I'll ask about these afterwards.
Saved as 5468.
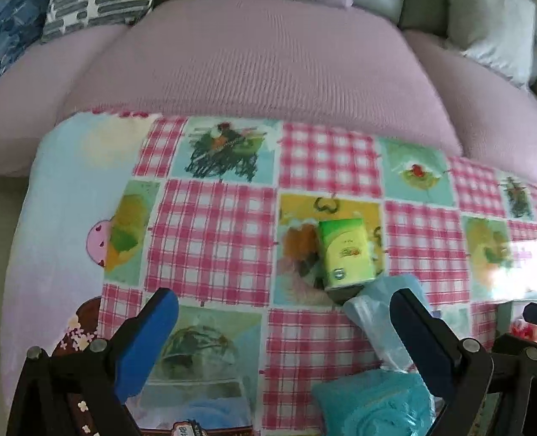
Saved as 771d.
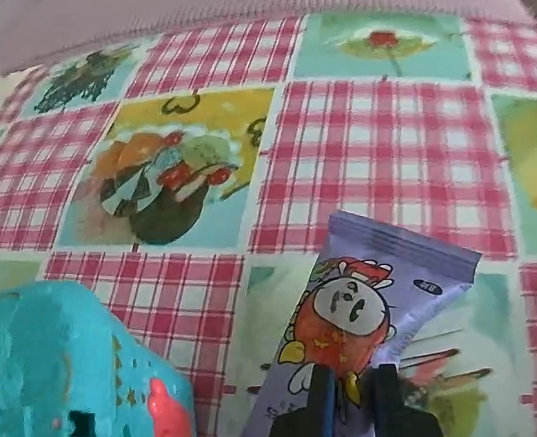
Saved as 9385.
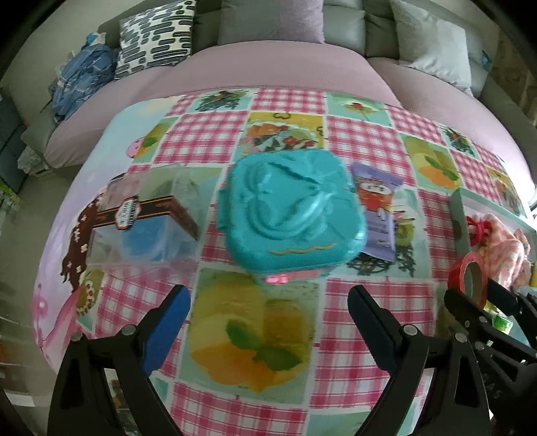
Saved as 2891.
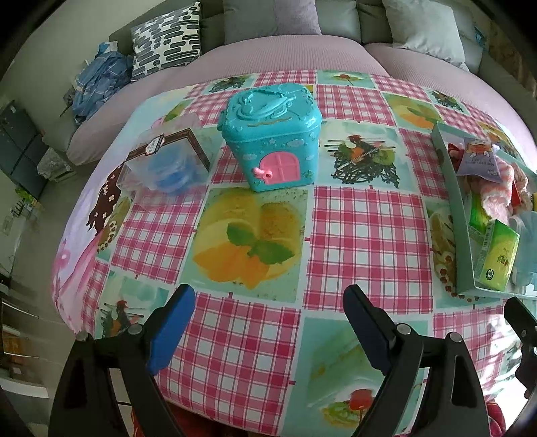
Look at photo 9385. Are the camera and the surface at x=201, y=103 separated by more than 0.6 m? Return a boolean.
False

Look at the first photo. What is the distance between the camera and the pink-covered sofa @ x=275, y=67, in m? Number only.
0.370

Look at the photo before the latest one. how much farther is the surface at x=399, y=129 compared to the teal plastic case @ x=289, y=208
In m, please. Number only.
0.156

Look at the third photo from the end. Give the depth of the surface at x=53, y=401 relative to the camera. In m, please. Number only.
0.081

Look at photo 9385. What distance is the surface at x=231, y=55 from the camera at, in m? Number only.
0.471

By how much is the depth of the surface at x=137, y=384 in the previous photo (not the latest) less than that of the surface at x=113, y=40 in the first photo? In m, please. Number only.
0.410

